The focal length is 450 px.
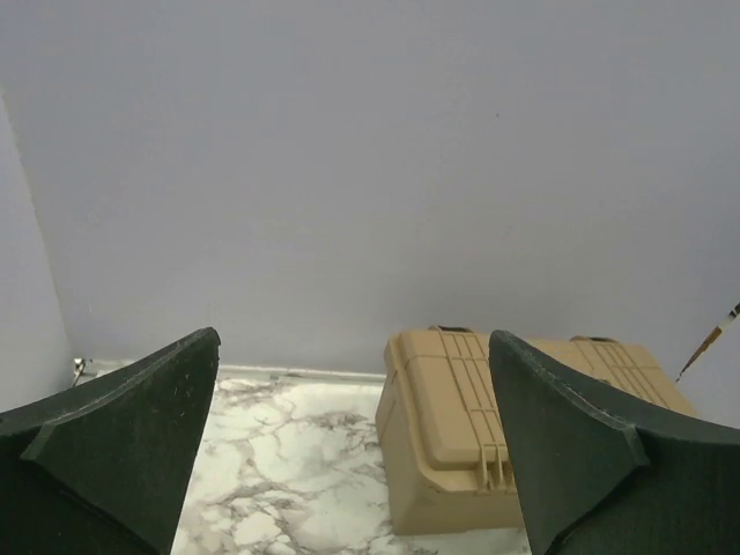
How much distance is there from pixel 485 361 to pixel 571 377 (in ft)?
1.79

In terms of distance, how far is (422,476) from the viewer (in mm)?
501

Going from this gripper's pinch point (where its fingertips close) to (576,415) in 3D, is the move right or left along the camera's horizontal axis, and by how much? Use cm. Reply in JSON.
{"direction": "right", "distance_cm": 4.5}

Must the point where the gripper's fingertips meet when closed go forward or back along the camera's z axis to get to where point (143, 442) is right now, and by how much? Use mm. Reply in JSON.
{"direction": "back", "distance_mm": 49}

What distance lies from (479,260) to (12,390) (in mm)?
676

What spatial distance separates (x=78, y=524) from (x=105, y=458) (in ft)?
0.04

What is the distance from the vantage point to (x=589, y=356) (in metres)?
0.69

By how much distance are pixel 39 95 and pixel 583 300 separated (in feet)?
2.83

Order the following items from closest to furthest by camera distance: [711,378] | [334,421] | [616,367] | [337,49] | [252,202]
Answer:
[337,49] < [252,202] < [616,367] < [334,421] < [711,378]

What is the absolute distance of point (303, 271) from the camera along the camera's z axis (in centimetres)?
71.0

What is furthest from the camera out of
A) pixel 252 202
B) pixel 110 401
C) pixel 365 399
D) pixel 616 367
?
pixel 365 399

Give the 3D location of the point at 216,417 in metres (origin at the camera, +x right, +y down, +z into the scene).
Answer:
(-0.244, 0.210, 0.702)

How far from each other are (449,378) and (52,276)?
0.58m

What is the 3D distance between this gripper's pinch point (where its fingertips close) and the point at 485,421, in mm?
442

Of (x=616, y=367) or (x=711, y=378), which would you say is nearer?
(x=616, y=367)

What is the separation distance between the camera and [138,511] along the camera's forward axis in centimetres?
9.8

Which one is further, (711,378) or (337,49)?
(711,378)

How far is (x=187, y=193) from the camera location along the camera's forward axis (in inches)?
23.88

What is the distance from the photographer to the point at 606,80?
582 mm

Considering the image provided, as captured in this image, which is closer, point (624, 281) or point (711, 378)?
point (624, 281)

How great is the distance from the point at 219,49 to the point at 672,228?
2.416ft

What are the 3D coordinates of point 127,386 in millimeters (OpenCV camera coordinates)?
(-52, 22, 95)

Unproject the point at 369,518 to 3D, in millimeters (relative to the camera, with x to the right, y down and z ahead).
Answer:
(-6, 332, 635)

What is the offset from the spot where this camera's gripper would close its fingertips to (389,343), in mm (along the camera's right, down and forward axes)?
(28, 69, 504)

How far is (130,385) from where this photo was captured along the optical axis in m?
0.10

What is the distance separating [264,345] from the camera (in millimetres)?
792

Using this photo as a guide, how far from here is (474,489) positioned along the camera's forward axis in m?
0.50
